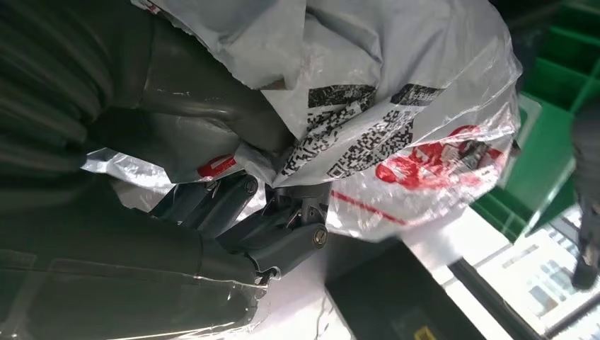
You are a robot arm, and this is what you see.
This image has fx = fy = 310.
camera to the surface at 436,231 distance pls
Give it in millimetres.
546mm

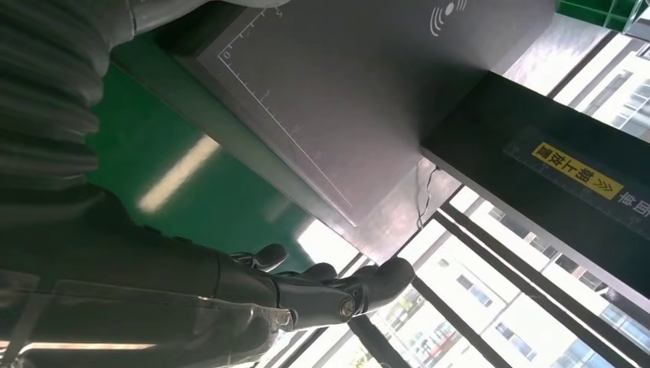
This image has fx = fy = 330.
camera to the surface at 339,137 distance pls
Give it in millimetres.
335mm

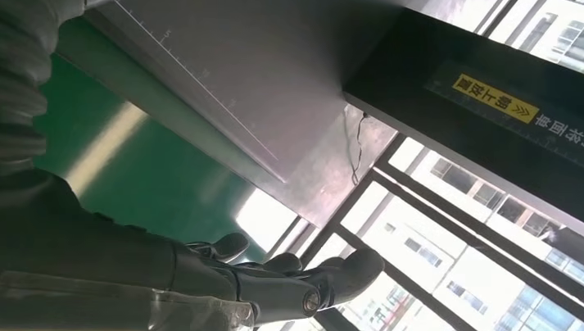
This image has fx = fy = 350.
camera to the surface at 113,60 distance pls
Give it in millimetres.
246mm

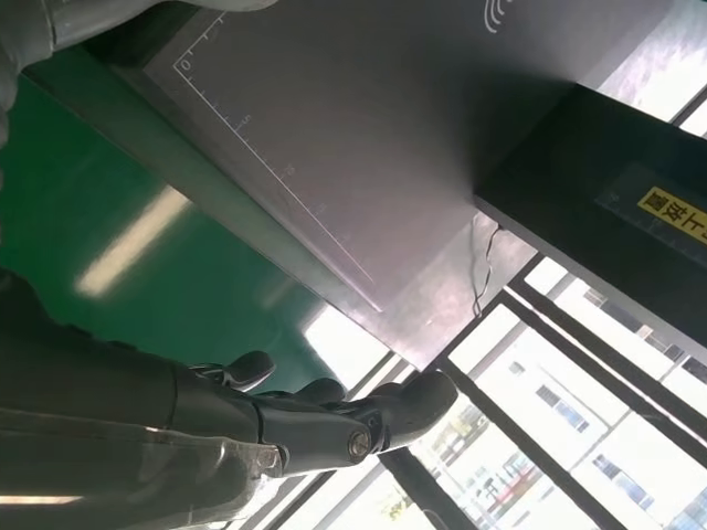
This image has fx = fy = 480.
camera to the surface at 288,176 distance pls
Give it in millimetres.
292mm

